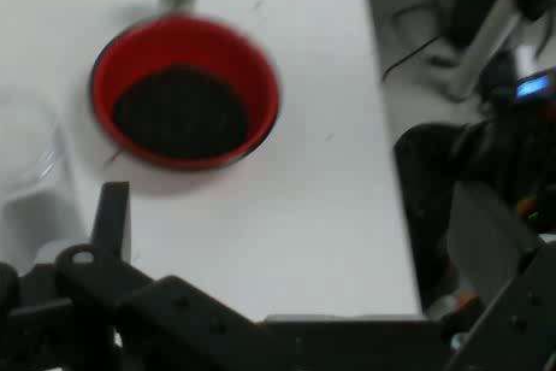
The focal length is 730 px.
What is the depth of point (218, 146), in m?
0.588
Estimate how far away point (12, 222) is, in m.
0.480
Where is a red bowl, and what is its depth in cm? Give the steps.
Location: (177, 39)
Endpoints: (90, 92), (278, 92)
Size in pixels = 278 − 90 = 188 px
Actual size ≈ 15.0 cm
Depth = focal length × actual size / size in pixels = 730 × 15.0 / 188 = 58.2 cm
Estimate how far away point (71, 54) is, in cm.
67.1
